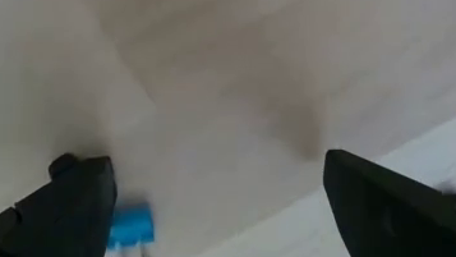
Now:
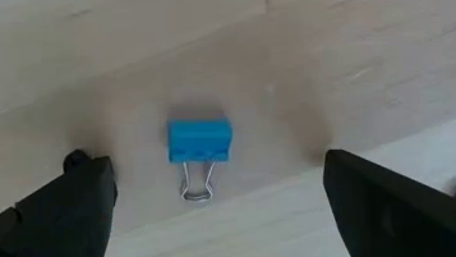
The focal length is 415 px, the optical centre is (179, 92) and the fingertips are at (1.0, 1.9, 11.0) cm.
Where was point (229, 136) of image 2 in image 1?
[151, 226]
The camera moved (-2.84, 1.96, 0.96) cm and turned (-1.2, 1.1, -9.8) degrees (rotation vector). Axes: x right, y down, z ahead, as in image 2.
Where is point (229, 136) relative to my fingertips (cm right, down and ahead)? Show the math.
Match in image 1: (151, 226)
Lens distortion: small
With the camera's turn undone = (151, 226) rotated by (1.2, -1.1, 9.8) degrees = (122, 209)
Parallax in x = 122 − 229 = -107 px
Pixels from centre = 122 − 179 = -57 px
Depth = (focal length × move right − pixels from centre × move ahead) ÷ parallax = (415 × (-2.84) − (-57) × 0.96) ÷ (-107) = (-1178.6 − (-54.72)) ÷ (-107) = -1123.88 ÷ (-107) = 10.5 cm
Right of the camera = (x − centre x) × depth ÷ focal length = (229 − 179) × 10.5 ÷ 415 = 1.3 cm
Down from the camera = (y − centre y) × depth ÷ focal length = (136 − 92) × 10.5 ÷ 415 = 1.1 cm
Offset = (right, down, depth) − fingertips = (1.3, 1.1, 10.5) − (1.0, 1.9, 11.0) = (0.3, -0.8, -0.5) cm
Would the fingertips close on that exact spot? yes
